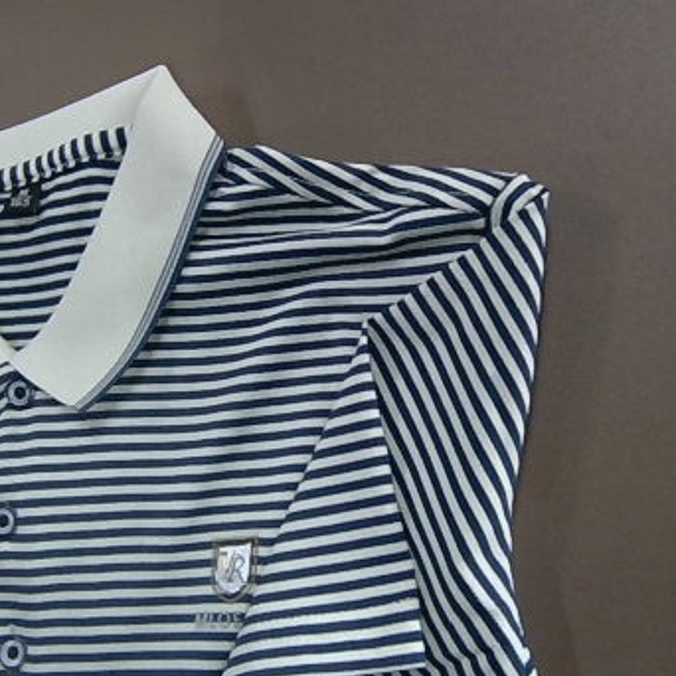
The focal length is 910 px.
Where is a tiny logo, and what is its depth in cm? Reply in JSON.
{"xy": [234, 554], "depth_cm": 32.0}
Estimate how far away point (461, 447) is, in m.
0.286
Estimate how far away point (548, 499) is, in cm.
29.1
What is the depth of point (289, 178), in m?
0.324
